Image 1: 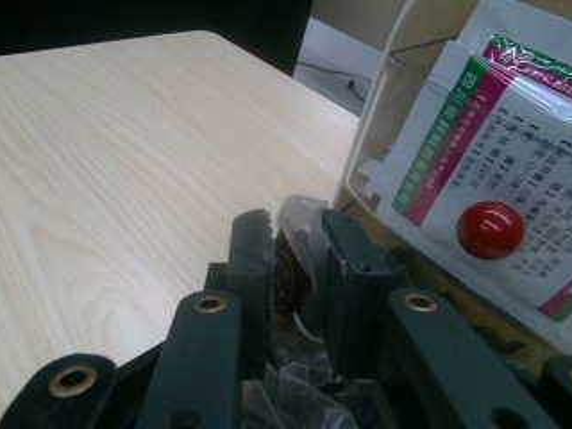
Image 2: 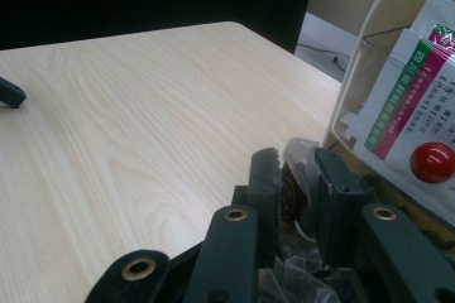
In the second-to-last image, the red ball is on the right.
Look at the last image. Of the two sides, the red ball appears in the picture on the right.
